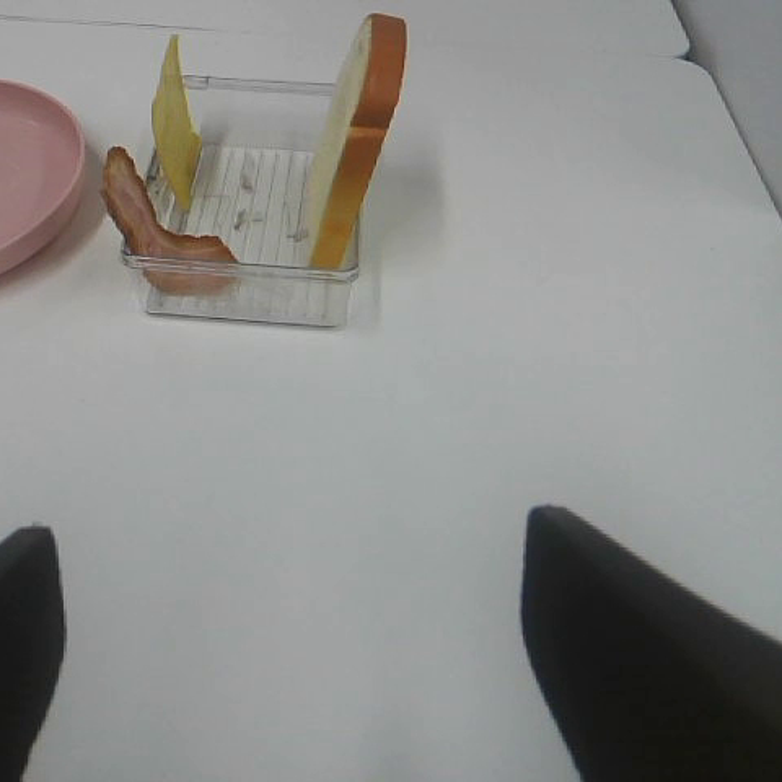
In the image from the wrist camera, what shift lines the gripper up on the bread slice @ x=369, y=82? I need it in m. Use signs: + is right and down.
(0.052, -0.057)

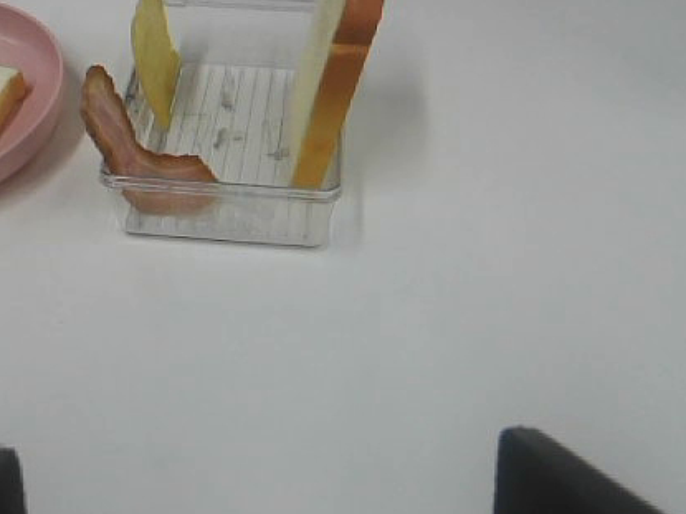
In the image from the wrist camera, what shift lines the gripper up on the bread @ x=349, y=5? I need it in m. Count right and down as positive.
(0.057, -0.053)

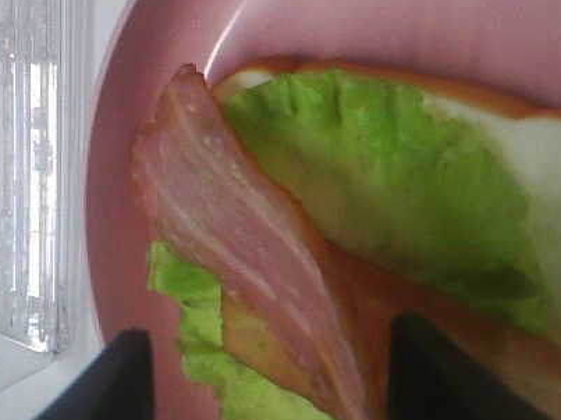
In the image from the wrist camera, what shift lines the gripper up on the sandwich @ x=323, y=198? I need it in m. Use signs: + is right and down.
(0.018, -0.009)

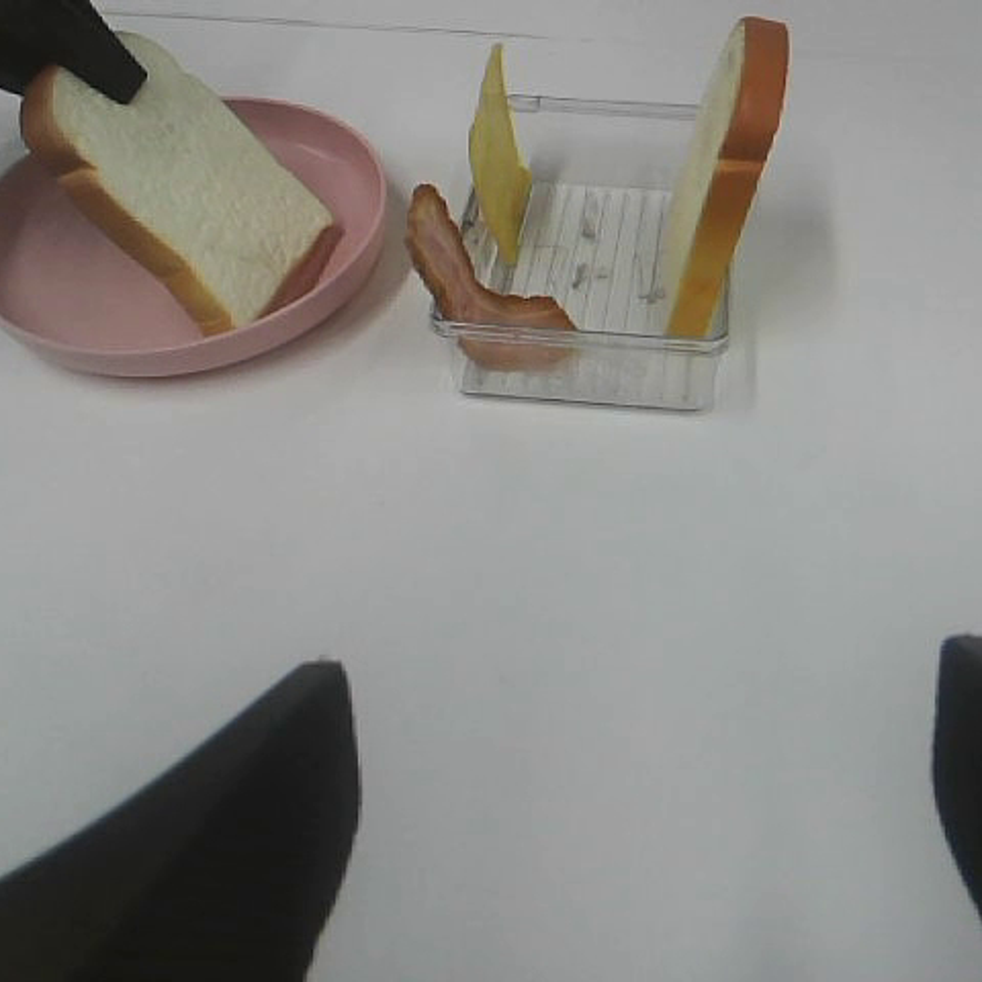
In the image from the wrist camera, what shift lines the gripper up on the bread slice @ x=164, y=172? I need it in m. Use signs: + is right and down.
(-0.202, -0.025)

